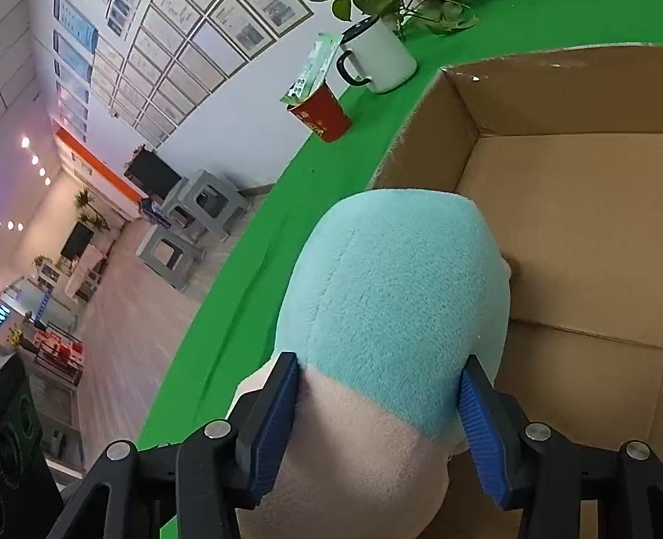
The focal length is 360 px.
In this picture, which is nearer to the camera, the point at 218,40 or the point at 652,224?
the point at 652,224

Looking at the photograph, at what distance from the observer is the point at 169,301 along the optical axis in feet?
9.704

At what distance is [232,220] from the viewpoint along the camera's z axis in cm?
300.6

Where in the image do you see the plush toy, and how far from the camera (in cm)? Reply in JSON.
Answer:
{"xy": [396, 283], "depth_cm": 10.0}

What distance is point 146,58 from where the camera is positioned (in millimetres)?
1881

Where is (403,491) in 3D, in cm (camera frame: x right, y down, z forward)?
(1.8, 6.2, 8.4)

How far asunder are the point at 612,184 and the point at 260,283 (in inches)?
11.77

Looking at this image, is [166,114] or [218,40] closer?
[218,40]

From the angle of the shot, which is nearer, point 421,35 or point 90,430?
point 421,35

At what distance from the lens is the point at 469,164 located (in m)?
0.240

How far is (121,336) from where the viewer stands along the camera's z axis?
3544mm

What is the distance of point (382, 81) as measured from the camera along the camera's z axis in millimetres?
430

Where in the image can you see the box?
[638, 98]

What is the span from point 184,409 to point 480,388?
31.1 centimetres

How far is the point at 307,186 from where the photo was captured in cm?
39.9

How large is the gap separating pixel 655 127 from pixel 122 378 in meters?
3.757

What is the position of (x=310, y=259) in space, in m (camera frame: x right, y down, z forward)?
(-0.007, -0.003, 0.114)

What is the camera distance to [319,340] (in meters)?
0.101

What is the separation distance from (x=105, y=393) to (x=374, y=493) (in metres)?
4.083
